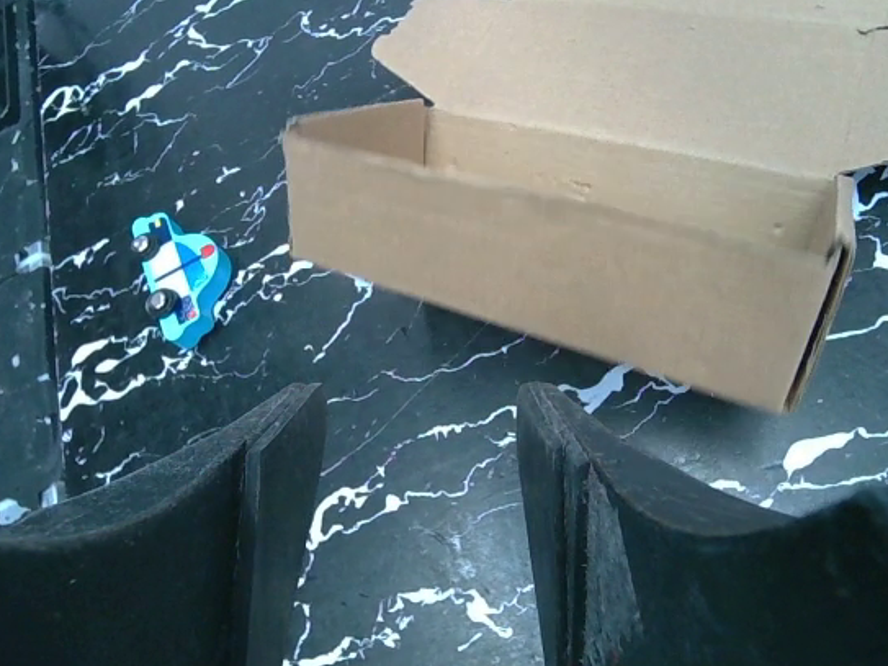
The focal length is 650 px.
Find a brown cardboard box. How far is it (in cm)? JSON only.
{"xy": [618, 189], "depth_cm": 27.1}
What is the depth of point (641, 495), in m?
0.074
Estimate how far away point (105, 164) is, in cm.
40.6
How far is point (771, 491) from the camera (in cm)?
23.4
